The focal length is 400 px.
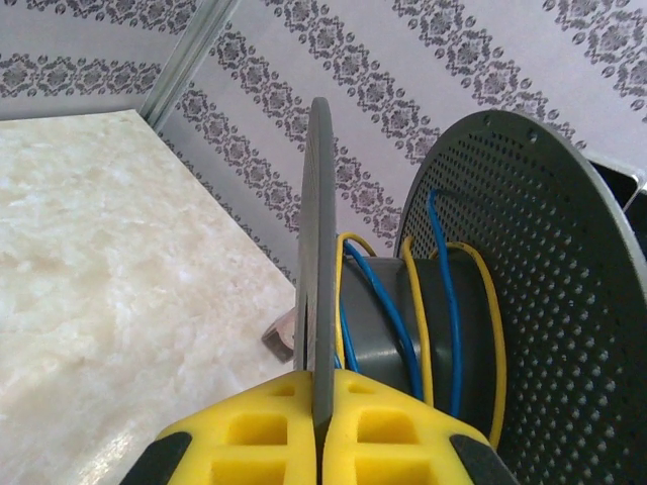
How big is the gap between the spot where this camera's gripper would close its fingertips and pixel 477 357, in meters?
0.074

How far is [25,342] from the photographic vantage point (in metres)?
0.409

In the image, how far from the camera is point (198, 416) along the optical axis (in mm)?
70

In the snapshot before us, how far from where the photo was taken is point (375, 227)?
0.731 metres

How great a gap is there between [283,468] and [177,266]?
58.3 cm

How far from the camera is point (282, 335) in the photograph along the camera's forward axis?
60.0 cm

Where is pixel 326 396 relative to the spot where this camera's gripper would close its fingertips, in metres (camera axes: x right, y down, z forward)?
(0.001, -0.007, -0.023)

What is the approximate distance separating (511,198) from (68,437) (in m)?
0.447

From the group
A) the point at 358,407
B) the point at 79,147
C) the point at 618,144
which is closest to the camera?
the point at 358,407

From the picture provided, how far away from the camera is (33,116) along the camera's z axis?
593mm

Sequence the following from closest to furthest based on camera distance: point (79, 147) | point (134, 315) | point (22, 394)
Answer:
point (22, 394) < point (134, 315) < point (79, 147)

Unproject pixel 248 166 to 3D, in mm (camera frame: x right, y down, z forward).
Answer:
(-135, -156, 781)

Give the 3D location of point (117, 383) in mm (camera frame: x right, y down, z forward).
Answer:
(-225, 156, 446)

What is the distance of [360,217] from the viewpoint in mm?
735

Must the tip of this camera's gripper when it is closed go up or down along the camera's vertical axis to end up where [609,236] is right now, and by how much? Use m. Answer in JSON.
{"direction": "up", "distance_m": 0.036}

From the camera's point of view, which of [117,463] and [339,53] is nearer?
[117,463]

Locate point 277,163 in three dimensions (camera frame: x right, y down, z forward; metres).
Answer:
(-0.074, -0.157, 0.755)

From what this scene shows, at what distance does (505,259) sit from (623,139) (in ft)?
1.870

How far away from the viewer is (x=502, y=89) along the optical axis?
580 millimetres

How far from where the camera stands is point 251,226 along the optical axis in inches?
32.58

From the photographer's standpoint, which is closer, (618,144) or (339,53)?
(618,144)

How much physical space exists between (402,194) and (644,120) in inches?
13.53

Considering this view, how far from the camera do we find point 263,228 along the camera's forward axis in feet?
2.684

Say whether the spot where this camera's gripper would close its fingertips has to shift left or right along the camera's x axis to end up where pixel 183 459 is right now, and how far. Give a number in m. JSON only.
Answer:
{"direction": "left", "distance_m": 0.020}

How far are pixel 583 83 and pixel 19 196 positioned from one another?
30.06 inches

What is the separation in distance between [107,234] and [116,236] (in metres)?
0.012
